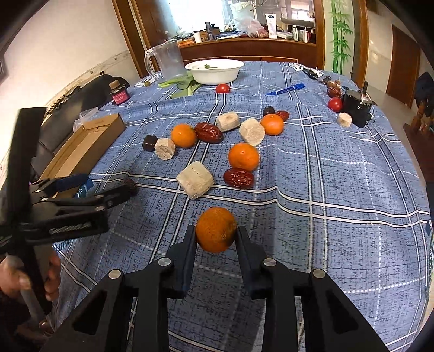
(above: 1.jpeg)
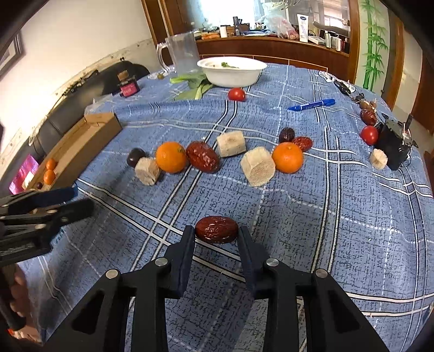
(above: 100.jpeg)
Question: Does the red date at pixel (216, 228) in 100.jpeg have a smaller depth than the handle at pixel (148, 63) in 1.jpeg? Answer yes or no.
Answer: yes

